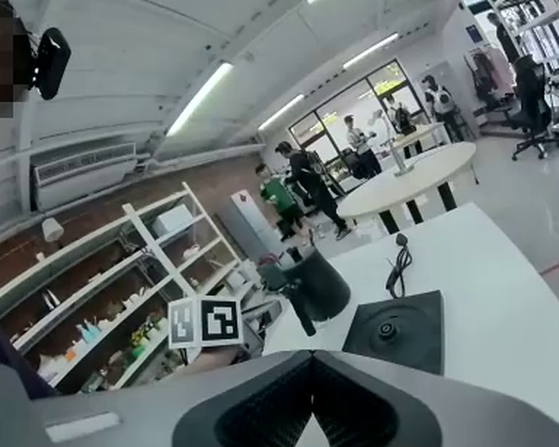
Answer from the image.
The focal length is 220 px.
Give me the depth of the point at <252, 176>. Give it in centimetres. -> About 550.0 centimetres
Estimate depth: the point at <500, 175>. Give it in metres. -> About 1.779 metres
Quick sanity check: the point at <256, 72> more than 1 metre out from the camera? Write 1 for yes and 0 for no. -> 1
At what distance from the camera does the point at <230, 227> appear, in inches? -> About 162.6 inches
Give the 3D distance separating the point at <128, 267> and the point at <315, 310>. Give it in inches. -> About 107.8 inches
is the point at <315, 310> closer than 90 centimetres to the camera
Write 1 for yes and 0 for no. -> 1
